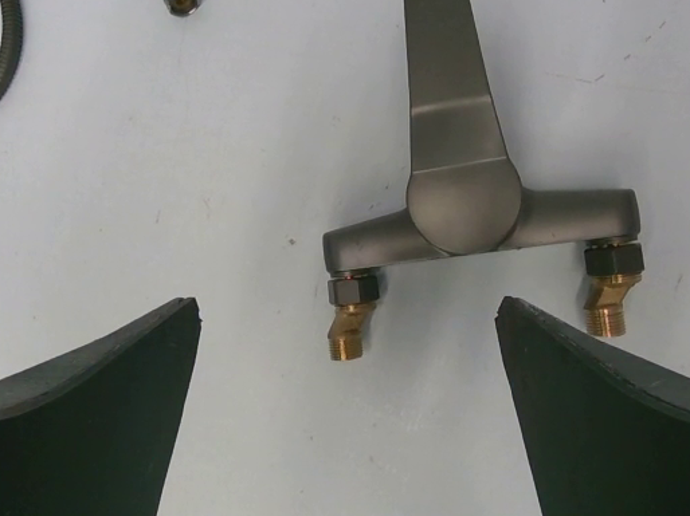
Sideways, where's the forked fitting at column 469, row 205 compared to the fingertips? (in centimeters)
Something like 5.3 centimeters right.
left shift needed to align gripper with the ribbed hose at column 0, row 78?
yes
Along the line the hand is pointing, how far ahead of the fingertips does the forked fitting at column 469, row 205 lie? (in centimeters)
The forked fitting at column 469, row 205: 7.8 centimeters.
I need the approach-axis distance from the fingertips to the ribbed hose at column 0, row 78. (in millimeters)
About 287 millimeters, forward only.
